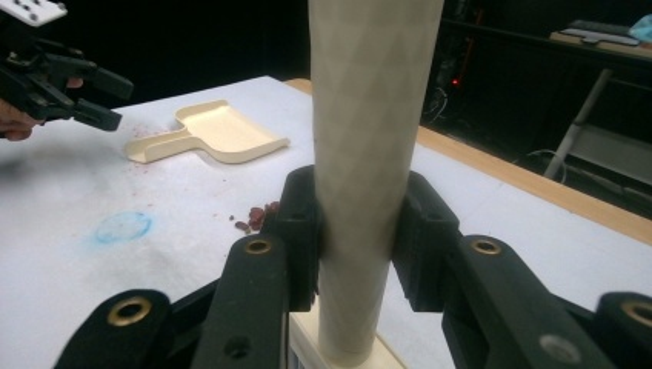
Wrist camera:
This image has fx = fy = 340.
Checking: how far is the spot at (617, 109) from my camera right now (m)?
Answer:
Roughly 1.297m.
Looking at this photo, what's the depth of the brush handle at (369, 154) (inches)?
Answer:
Maybe 2.8in.
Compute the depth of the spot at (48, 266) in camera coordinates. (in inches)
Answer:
Around 11.0in.
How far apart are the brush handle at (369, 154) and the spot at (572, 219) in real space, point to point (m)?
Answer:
Estimated: 0.413m.
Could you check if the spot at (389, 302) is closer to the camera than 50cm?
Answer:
Yes.
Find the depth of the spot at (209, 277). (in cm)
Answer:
It's roughly 28.2cm from the lens.
